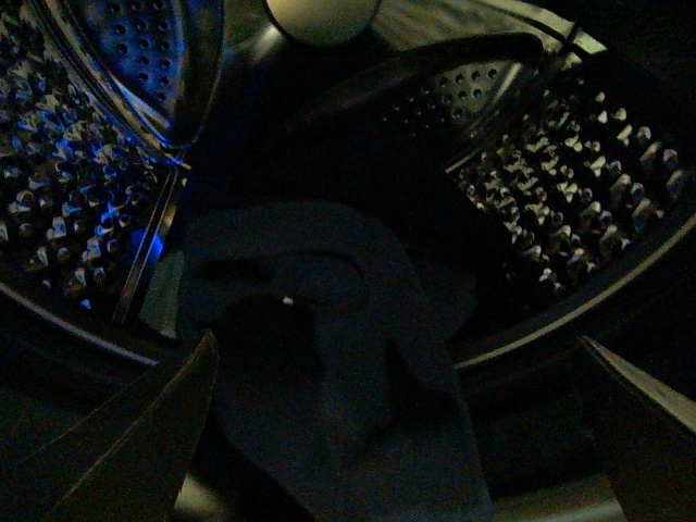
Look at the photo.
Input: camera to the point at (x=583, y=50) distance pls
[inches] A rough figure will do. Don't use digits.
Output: seventeen inches
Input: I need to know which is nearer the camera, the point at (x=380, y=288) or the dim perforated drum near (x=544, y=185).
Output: the point at (x=380, y=288)
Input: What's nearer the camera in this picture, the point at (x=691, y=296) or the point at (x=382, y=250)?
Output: the point at (x=691, y=296)
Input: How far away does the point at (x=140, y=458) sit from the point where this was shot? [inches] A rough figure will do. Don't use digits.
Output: three inches
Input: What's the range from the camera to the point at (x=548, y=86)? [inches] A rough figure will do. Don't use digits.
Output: nineteen inches
